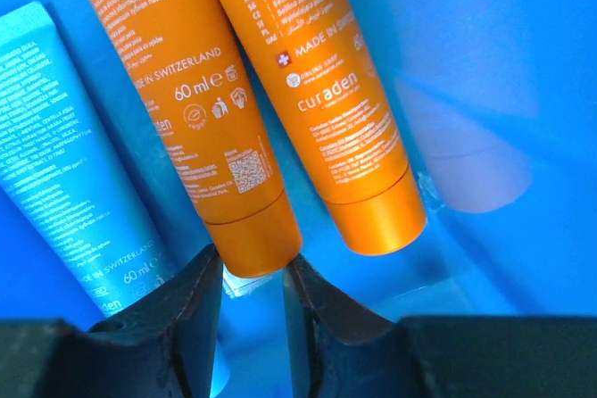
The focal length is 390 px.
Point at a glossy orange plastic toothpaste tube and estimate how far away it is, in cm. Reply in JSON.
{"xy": [168, 29], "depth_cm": 9.7}
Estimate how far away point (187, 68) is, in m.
0.10
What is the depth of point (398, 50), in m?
0.12
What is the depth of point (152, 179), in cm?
14.3
